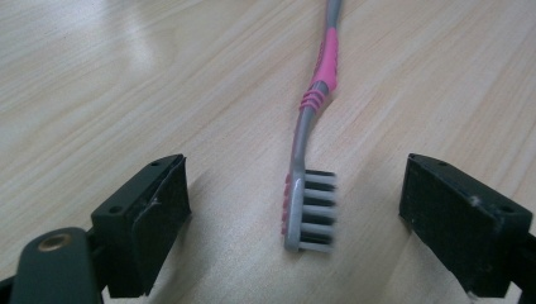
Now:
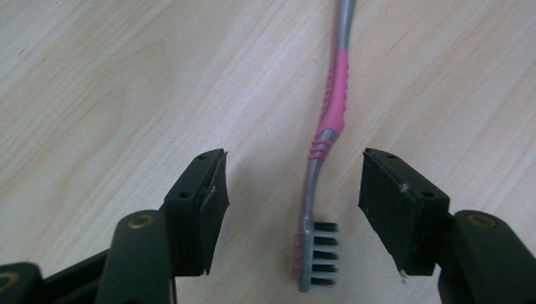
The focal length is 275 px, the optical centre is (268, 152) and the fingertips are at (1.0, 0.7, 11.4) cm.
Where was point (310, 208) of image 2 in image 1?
[300, 149]
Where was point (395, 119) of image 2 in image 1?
[389, 91]
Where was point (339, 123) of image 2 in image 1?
[331, 79]
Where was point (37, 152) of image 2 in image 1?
[23, 102]
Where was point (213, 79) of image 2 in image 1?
[212, 55]
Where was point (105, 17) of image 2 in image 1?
[129, 13]
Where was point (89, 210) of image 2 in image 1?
[50, 158]
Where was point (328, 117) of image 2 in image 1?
[318, 73]
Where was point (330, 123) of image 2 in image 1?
[322, 77]
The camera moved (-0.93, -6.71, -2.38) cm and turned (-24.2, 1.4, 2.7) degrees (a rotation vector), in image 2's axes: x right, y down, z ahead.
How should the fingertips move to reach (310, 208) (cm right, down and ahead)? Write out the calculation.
Same point in image 1: (300, 149)
Lens distortion: small
Corrected for the turn = (300, 149) rotated by (24.2, -1.4, -2.7) degrees = (293, 23)
Shift in y = 23 − 208 = -185 px
Pixels from centre = 23 − 152 = -129 px
Depth = (focal length × move down − pixels from centre × move ahead) ÷ shift = (275 × (-6.71) − (-129) × (-2.38)) ÷ (-185) = (-1845.25 − 307.02) ÷ (-185) = -2152.27 ÷ (-185) = 11.6 cm
Right of the camera = (x − centre x) × depth ÷ focal length = (310 − 268) × 11.6 ÷ 275 = 1.8 cm
Down from the camera = (y − centre y) × depth ÷ focal length = (208 − 152) × 11.6 ÷ 275 = 2.4 cm
Offset = (right, down, depth) − fingertips = (1.8, 2.4, 11.6) − (1.0, 0.7, 11.4) = (0.8, 1.7, 0.2) cm
Is that point where the fingertips would close? maybe
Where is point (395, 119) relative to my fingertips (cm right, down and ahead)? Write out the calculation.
Same point in image 1: (389, 91)
Lens distortion: small
Corrected for the turn = (389, 91) rotated by (24.2, -1.4, -2.7) degrees = (400, -59)
Shift in y = -59 − 119 = -178 px
Pixels from centre = -59 − 152 = -211 px
Depth = (focal length × move down − pixels from centre × move ahead) ÷ shift = (275 × (-6.71) − (-211) × (-2.38)) ÷ (-178) = (-1845.25 − 502.18) ÷ (-178) = -2347.43 ÷ (-178) = 13.2 cm
Right of the camera = (x − centre x) × depth ÷ focal length = (395 − 268) × 13.2 ÷ 275 = 6.1 cm
Down from the camera = (y − centre y) × depth ÷ focal length = (119 − 152) × 13.2 ÷ 275 = -1.6 cm
Offset = (right, down, depth) − fingertips = (6.1, -1.6, 13.2) − (1.0, 0.7, 11.4) = (5.1, -2.3, 1.8) cm
Is that point where the fingertips would close? no
